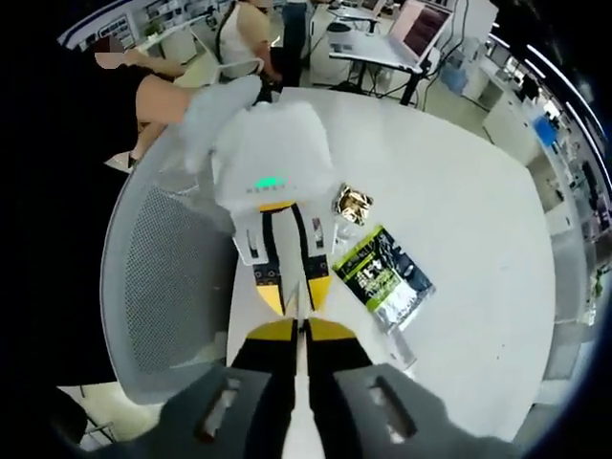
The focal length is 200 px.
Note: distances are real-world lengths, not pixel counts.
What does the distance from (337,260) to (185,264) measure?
229 mm

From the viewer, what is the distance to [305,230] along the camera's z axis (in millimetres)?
167

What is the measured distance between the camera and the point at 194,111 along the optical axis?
2.80 inches

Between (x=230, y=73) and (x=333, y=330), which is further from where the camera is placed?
(x=230, y=73)

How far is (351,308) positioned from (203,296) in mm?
230

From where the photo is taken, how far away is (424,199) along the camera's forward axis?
1.151 feet

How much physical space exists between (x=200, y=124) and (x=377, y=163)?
0.372 m

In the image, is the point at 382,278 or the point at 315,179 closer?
the point at 315,179

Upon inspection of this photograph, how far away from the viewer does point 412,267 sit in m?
0.299

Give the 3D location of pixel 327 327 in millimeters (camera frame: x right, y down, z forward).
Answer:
(13, 53, 98)

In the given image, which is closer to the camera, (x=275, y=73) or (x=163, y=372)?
(x=163, y=372)

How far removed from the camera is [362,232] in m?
0.322

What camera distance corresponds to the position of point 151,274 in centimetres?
19.9

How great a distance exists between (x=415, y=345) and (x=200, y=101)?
390 millimetres

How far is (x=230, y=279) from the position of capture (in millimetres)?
324

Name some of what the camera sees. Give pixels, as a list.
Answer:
- tube (302, 308)
- grey mesh chair (163, 277)

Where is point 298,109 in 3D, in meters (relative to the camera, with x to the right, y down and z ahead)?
(-0.003, -0.066, 0.098)

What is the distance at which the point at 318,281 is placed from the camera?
18.0 cm
